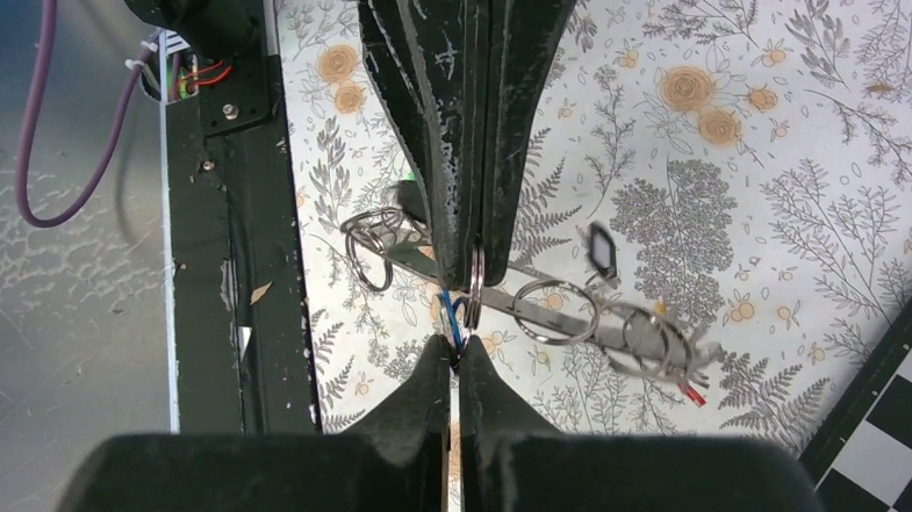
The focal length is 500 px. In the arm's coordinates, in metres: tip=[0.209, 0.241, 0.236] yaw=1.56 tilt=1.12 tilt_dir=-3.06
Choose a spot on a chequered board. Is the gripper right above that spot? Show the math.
Chequered board: at (873, 459)
Going straight down, the gripper lands at: (520, 382)
Gap right in the image ≈ 0.213 m
Gap up in the image ≈ -0.049 m
Image right, in the arm's axes = (cos(yaw), sin(yaw)) = (cos(1.56), sin(1.56)) = (0.011, 1.000)
Image up, in the arm's axes = (-sin(yaw), cos(yaw)) = (-1.000, 0.011)
Move = gap right · image right + gap up · image up = 0.213 · (0.011, 1.000) + (-0.049) · (-1.000, 0.011) = (0.051, 0.212) m
Goal = tip + move = (0.209, 0.241) + (0.051, 0.212) = (0.260, 0.453) m
Length of the move = √(0.051² + 0.212²) = 0.218 m
Lined up (within 0.02 m)? 0.218 ≥ 0.02, so no
